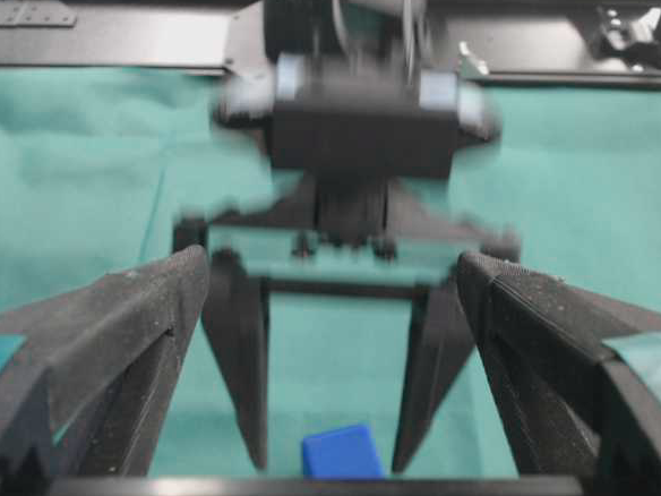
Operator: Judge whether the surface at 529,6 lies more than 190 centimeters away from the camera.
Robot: nope
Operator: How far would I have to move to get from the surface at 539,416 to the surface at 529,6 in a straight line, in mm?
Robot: around 740 millimeters
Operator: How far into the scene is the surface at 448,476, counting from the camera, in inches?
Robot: around 17.1 inches
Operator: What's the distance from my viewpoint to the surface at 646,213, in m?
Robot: around 0.582 meters
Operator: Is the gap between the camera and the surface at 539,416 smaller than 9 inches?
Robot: yep
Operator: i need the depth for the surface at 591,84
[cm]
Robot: around 67.6 centimeters
